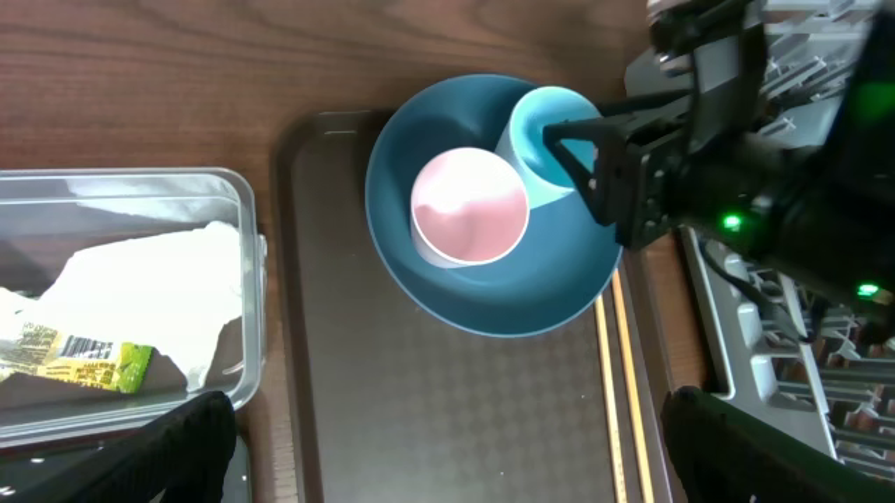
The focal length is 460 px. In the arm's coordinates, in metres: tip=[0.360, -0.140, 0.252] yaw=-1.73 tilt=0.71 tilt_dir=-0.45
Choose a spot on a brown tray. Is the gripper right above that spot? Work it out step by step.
Brown tray: pixel (445, 414)
Going straight down, the gripper lands at: (366, 370)
Offset right in the picture: about 0.061 m
Offset up in the picture: about -0.032 m
Picture right, in the arm's axes = (cos(yaw), sin(yaw)) = (cos(-1.73), sin(-1.73)) = (-0.159, -0.987)
Picture up, in the arm's axes = (-sin(yaw), cos(yaw)) = (0.987, -0.159)
Move = offset right * picture right + offset up * picture up = 0.061 * (-0.159, -0.987) + (-0.032) * (0.987, -0.159) = (-0.041, -0.055) m
Goal = tip + move = (0.360, -0.140) + (-0.041, -0.055) = (0.319, -0.195) m
Length of the move = sqrt((-0.041)^2 + (-0.055)^2) = 0.069 m
Lined up (within 0.02 m)? 0.069 >= 0.02, so no
